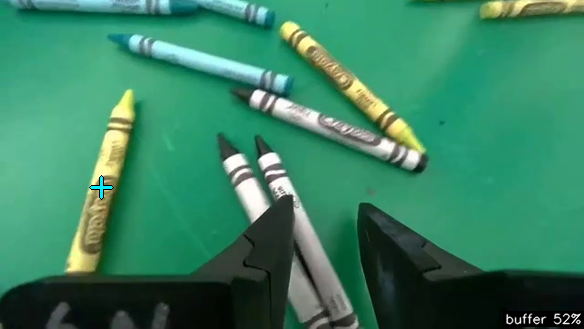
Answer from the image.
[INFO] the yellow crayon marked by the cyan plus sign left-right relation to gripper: left
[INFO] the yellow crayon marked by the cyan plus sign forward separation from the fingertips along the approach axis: 6mm
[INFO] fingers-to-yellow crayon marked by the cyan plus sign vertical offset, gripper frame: up: 8mm
